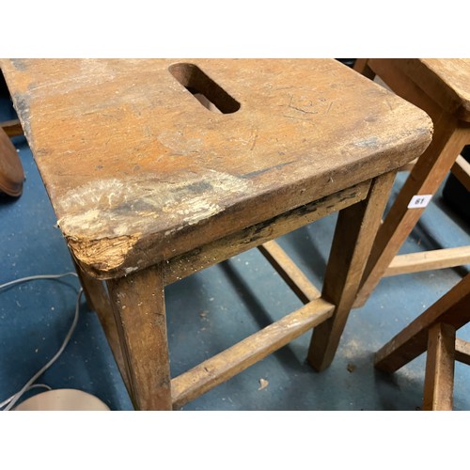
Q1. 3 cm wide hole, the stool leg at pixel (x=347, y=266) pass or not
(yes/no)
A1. no

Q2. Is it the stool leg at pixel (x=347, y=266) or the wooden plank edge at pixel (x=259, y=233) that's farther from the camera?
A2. the stool leg

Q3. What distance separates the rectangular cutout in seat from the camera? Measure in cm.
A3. 70.2 cm

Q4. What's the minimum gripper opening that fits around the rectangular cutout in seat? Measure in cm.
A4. 2.8 cm

